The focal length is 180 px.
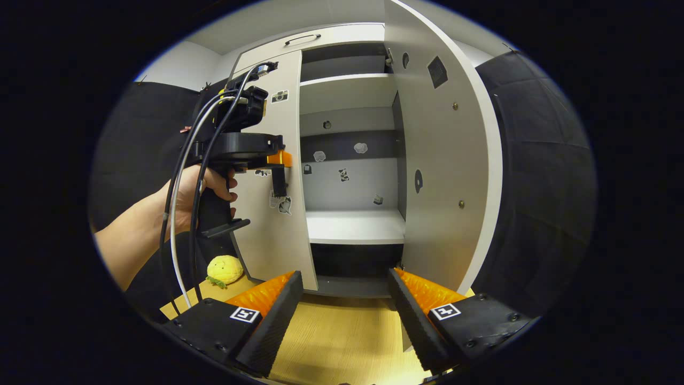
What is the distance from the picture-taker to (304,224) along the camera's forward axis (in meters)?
0.282

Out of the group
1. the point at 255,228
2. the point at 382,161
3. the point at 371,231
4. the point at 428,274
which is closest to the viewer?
the point at 428,274

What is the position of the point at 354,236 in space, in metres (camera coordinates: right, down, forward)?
(0.026, 0.109, 0.405)

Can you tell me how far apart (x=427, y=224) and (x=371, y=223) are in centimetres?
26.4

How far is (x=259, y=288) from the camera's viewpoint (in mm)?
105

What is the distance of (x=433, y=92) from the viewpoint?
0.139 metres

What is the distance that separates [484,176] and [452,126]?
67 mm

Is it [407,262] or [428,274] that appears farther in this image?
[407,262]

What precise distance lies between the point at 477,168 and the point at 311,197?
0.601 m

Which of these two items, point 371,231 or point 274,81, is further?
point 371,231

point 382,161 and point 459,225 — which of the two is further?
point 382,161

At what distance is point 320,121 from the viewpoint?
578 millimetres

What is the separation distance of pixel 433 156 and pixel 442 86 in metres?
0.099

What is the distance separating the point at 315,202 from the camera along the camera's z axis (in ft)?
2.155

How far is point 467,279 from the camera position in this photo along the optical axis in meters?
0.105

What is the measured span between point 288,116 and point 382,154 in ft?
1.309

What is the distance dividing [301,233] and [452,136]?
0.901ft

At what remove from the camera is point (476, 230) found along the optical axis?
3.98 inches

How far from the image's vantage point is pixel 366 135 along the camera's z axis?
566mm

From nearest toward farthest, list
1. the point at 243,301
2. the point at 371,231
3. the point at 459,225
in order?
the point at 243,301 → the point at 459,225 → the point at 371,231

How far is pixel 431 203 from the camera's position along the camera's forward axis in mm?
205

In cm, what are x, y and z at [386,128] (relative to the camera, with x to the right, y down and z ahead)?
(15.4, -27.5, 54.8)

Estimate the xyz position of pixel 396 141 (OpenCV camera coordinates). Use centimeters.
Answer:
(18.0, -21.0, 53.4)
